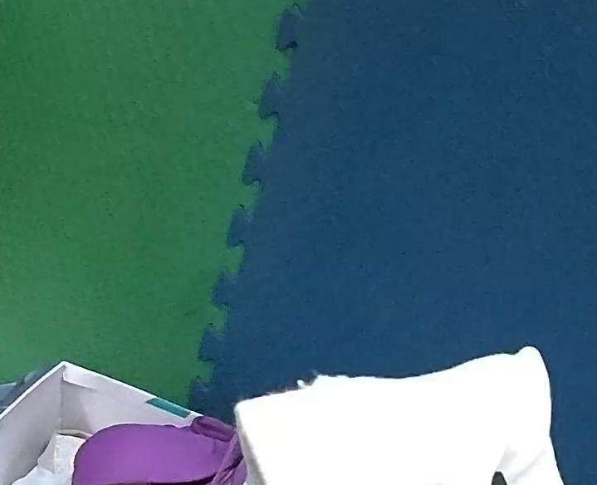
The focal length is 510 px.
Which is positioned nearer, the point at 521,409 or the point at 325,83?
the point at 521,409

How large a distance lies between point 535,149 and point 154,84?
1.363ft

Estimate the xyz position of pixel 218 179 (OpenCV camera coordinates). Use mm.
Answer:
(-89, -71, 562)

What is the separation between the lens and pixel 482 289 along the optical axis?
19.45 inches

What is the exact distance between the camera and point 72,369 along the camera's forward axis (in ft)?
1.35

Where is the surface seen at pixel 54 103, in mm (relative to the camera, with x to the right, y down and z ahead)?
(-325, -194, 606)

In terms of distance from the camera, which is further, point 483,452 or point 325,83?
point 325,83

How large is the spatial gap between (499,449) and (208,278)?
1.700ft

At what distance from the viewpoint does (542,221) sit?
0.46 metres

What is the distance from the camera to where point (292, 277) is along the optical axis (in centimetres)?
55.4

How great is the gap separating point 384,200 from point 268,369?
23.9 centimetres

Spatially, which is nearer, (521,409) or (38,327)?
(521,409)

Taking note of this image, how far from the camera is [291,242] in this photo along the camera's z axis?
54.7 cm

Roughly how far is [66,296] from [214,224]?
0.25 meters

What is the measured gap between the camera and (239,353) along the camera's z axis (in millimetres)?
595

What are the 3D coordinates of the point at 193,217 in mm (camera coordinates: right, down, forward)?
(-120, -31, 581)

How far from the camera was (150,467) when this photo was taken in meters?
0.29

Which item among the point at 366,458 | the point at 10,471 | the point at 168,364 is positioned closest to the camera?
the point at 366,458

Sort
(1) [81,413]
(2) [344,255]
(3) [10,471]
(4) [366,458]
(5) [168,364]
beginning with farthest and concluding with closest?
(5) [168,364], (2) [344,255], (1) [81,413], (3) [10,471], (4) [366,458]

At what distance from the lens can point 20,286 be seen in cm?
66.8

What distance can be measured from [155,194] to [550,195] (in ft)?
1.41

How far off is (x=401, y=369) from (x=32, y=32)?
65.5cm

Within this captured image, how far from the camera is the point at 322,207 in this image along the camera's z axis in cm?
52.7
